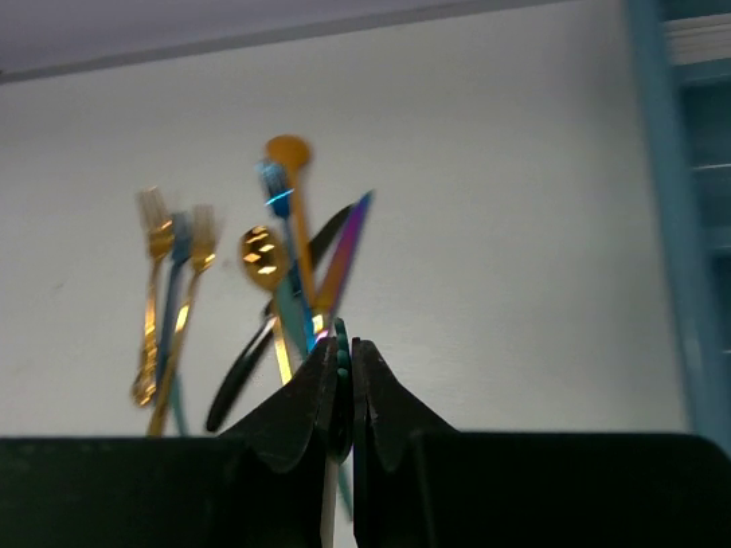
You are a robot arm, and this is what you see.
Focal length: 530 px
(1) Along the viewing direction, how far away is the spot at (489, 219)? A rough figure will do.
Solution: 41 centimeters
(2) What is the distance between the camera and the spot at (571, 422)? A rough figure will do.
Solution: 34 centimeters
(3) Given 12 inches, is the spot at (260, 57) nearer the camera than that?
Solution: No
